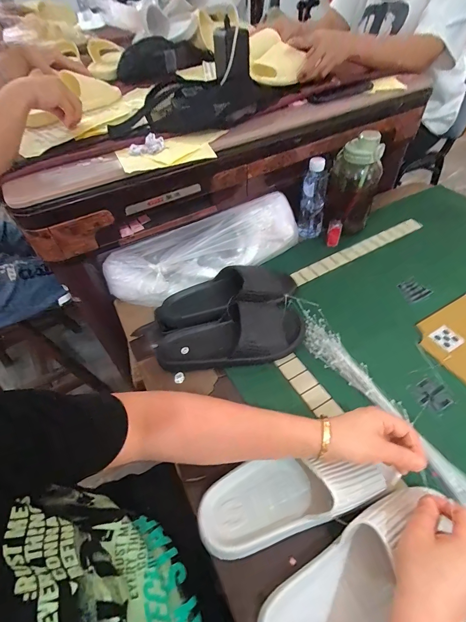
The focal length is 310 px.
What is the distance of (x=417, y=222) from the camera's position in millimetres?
837

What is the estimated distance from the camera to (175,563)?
0.40 meters

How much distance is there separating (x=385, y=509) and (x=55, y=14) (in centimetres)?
190.1

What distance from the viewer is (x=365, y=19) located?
1040 millimetres

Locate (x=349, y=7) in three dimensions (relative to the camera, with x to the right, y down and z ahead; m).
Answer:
(0.419, -1.085, 1.122)

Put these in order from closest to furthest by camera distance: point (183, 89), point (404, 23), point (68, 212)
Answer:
point (68, 212) < point (183, 89) < point (404, 23)

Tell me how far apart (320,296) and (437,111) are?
0.93 metres

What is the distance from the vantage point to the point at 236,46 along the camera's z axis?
1.982 ft

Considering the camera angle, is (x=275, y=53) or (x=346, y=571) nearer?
(x=346, y=571)

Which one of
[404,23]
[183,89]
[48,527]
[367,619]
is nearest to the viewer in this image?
[48,527]

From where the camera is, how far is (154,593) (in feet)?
1.10

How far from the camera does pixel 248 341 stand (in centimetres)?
52.8

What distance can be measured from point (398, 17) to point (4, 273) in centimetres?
132.9

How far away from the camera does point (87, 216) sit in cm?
52.1

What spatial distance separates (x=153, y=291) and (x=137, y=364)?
15.1cm

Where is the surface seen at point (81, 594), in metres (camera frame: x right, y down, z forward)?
(-0.117, 0.218, 0.242)

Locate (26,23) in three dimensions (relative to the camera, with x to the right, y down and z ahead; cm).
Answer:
(-76.5, -106.7, 116.3)

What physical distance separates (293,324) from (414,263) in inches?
13.78

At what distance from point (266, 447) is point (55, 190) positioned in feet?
1.58

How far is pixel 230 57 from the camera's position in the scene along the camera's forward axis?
2.002 ft

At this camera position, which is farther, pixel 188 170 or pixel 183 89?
pixel 183 89

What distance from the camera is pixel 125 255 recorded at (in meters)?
0.62

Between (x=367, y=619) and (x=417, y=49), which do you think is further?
(x=417, y=49)
